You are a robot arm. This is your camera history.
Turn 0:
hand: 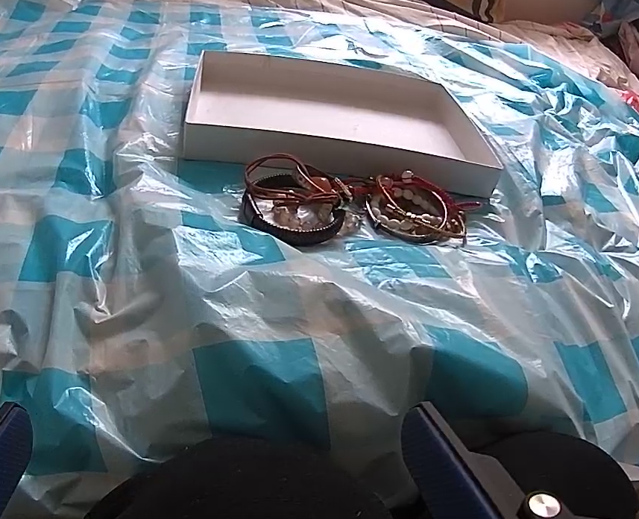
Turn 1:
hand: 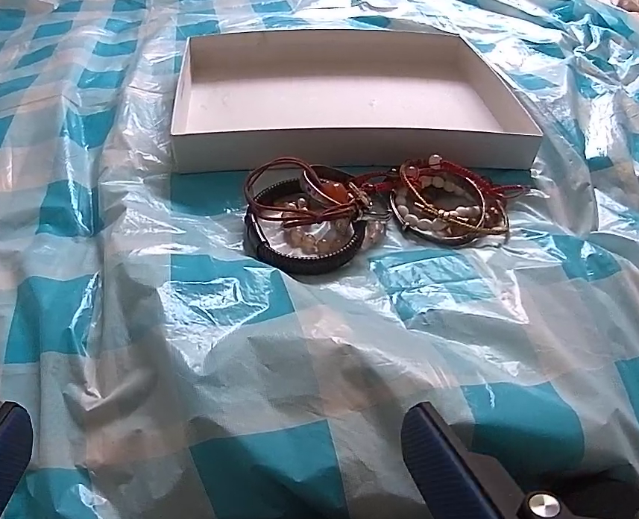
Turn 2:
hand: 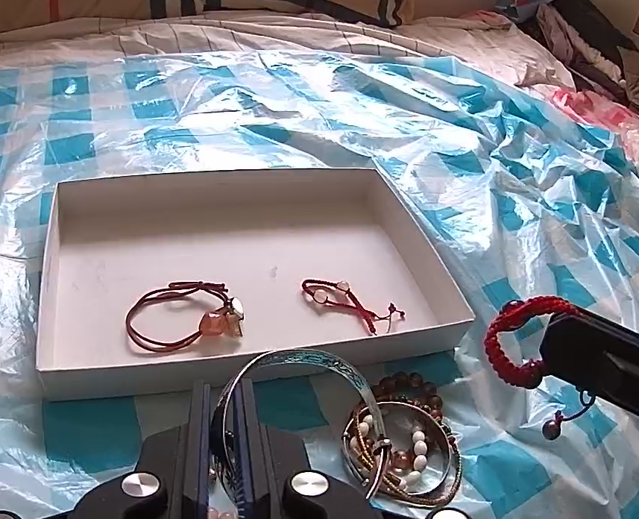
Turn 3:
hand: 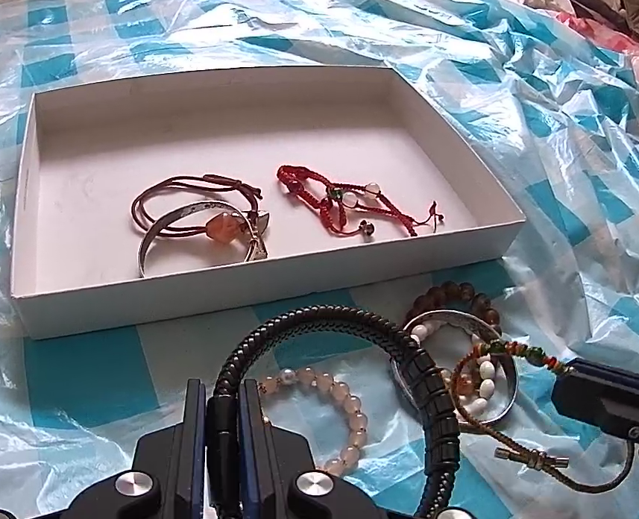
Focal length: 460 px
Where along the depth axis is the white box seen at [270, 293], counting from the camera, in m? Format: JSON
{"estimate_m": 0.224}
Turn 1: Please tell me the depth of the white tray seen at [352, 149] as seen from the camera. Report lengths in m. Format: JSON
{"estimate_m": 0.326}
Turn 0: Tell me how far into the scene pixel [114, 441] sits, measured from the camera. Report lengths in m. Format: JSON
{"estimate_m": 0.181}
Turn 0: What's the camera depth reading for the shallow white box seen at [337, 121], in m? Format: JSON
{"estimate_m": 0.466}
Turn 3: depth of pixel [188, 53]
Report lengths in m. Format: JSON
{"estimate_m": 0.408}
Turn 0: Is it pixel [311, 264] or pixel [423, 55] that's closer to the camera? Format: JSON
{"estimate": "pixel [311, 264]"}
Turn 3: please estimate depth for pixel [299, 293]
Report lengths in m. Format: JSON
{"estimate_m": 0.234}
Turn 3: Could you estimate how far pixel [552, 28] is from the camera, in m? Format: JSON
{"estimate_m": 0.603}
